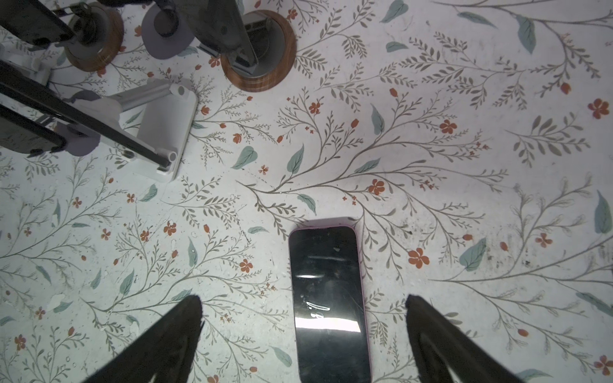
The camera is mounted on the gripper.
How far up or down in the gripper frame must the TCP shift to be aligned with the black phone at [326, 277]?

Down 85 mm.

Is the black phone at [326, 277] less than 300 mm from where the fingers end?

Yep.

